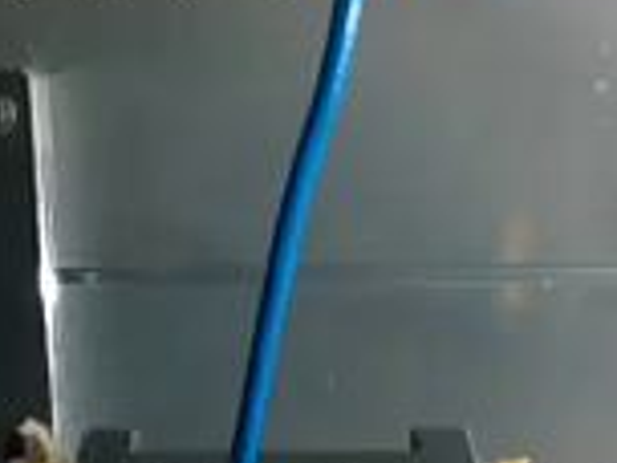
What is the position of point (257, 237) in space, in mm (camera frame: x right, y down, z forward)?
(-12, 1, 289)

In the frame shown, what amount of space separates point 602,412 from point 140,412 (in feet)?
0.36

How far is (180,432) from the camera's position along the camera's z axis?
298 mm

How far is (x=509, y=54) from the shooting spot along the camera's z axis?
0.28 meters

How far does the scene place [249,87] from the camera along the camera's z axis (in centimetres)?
28.6

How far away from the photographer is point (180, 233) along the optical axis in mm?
292

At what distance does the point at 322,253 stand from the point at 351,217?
0.43 inches

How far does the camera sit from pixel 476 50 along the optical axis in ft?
0.91

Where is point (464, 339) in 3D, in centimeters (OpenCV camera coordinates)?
(3.6, 2.5, 28.5)

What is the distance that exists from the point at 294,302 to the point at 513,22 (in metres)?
0.08

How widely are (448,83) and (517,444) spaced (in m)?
0.09

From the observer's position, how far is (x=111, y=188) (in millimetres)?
293

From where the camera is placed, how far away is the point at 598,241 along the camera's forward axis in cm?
27.8

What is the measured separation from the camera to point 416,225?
284 millimetres

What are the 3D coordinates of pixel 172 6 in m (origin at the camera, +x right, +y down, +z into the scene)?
(-0.031, -0.052, 0.286)

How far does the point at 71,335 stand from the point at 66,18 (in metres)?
0.08

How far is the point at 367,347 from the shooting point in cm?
28.8

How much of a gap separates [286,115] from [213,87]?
0.02 m
